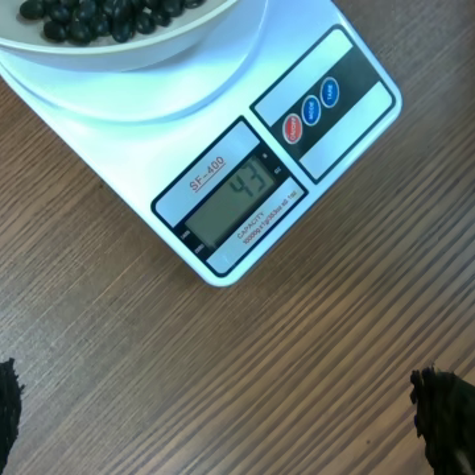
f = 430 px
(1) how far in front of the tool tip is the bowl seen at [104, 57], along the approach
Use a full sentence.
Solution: Projected onto the approach axis, the distance from the fingertips to the bowl seen at [104, 57] comes to 7.9 centimeters.
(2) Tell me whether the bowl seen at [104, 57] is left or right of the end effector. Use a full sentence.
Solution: Relative to the gripper, the bowl seen at [104, 57] is on the left.
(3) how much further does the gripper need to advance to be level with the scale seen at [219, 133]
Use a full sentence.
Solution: Along where the gripper points, the separation between its tips and the scale seen at [219, 133] is 15.0 centimeters.
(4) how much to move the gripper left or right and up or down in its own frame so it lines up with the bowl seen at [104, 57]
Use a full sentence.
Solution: The alignment correction needed for the bowl seen at [104, 57] in the tool frame is 3.9 centimeters to the left and 6.4 centimeters up.
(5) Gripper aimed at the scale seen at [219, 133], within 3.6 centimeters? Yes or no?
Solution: yes
